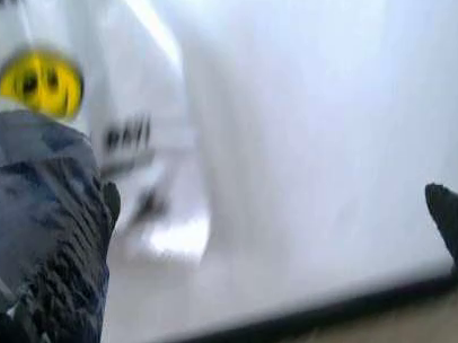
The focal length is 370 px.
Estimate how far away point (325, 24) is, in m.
0.403
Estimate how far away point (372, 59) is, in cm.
42.2
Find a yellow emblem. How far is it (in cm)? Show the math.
Pixel: (38, 78)
Opposite edges: (5, 66), (81, 95)
Apparent span = √((81 - 5)² + (95 - 66)²) = 81 px
Actual span ≈ 8.2 cm
Depth = focal length · actual span / apparent span = 370 · 8.2 / 81 = 37.5 cm
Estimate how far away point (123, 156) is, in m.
0.403
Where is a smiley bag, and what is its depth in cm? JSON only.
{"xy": [18, 9], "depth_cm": 35.9}
